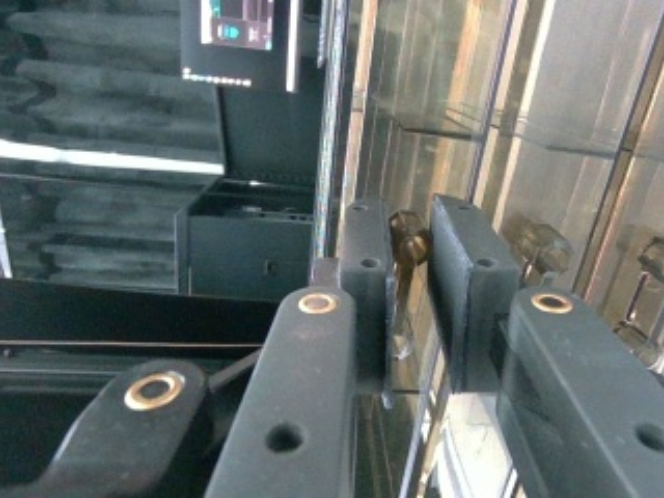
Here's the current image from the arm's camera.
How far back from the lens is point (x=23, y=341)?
The depth is 1.18 m.
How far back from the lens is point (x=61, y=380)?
The depth is 1.13 m.
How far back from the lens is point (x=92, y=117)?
The depth is 1.68 m.
